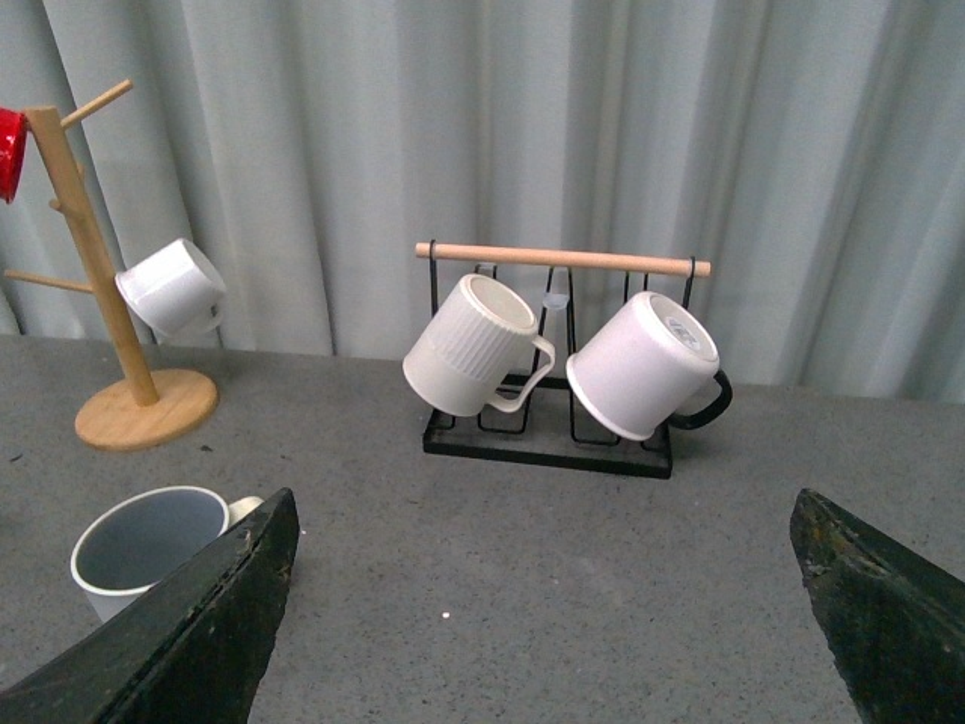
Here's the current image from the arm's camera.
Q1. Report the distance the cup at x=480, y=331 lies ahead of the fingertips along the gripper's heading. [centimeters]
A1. 34.7 cm

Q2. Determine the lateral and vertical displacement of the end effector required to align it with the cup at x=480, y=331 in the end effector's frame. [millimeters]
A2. left by 12 mm and down by 140 mm

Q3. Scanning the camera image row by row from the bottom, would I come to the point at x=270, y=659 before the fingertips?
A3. yes

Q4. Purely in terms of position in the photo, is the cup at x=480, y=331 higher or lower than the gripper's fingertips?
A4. higher

